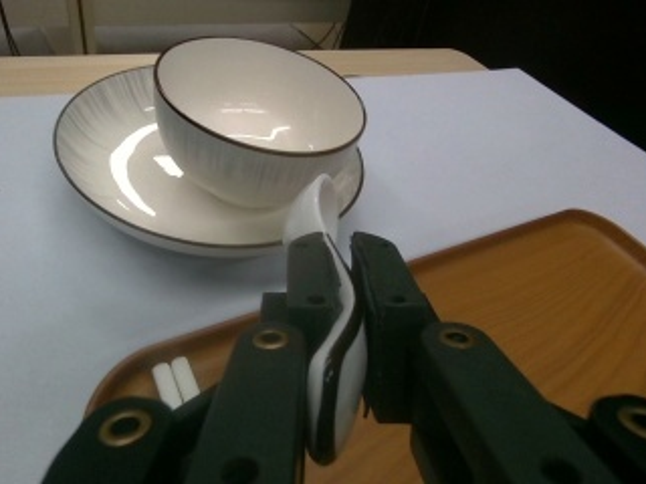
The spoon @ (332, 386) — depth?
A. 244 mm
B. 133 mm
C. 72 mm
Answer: C
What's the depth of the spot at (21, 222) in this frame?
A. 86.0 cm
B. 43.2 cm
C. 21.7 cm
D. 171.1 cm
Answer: C
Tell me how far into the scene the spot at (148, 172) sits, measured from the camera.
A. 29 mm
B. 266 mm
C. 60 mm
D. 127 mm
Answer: B
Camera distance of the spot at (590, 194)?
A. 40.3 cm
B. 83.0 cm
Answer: A
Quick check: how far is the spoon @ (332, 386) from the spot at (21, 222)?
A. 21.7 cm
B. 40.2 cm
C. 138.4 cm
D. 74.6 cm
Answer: A
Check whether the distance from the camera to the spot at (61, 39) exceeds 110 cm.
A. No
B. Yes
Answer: B
